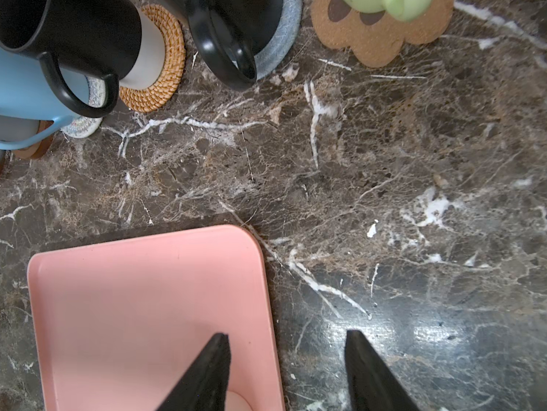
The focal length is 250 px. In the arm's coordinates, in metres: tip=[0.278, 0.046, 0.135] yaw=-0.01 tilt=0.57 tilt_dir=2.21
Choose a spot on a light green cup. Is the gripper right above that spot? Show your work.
Light green cup: pixel (406, 3)
Where the gripper would land: (338, 264)
Offset right in the picture ≈ 0.048 m
Offset up in the picture ≈ 0.168 m
Picture right, in the arm's axes = (cos(yaw), sin(yaw)) = (cos(-0.01), sin(-0.01)) = (1.000, -0.010)
Picture up, in the arm's axes = (-sin(yaw), cos(yaw)) = (0.010, 1.000)
Move = offset right · picture right + offset up · picture up = 0.048 · (1.000, -0.010) + 0.168 · (0.010, 1.000) = (0.050, 0.168) m
New position = tip + move = (0.278, 0.046) + (0.050, 0.168) = (0.328, 0.214) m
Length of the move = √(0.050² + 0.168²) = 0.175 m
Lined up (within 0.02 m)? 0.175 ≥ 0.02, so no
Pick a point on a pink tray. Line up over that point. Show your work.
Pink tray: pixel (133, 302)
Where the gripper would land: (338, 264)
Offset right in the picture ≈ -0.245 m
Offset up in the picture ≈ -0.062 m
Picture right, in the arm's axes = (cos(yaw), sin(yaw)) = (cos(-0.01), sin(-0.01)) = (1.000, -0.010)
Picture up, in the arm's axes = (-sin(yaw), cos(yaw)) = (0.010, 1.000)
Move = offset right · picture right + offset up · picture up = -0.245 · (1.000, -0.010) + (-0.062) · (0.010, 1.000) = (-0.246, -0.060) m
New position = tip + move = (0.278, 0.046) + (-0.246, -0.060) = (0.032, -0.014) m
Length of the move = √((-0.246)² + (-0.060)²) = 0.253 m
Lined up to begin with (within 0.02 m)? 0.253 ≥ 0.02, so no
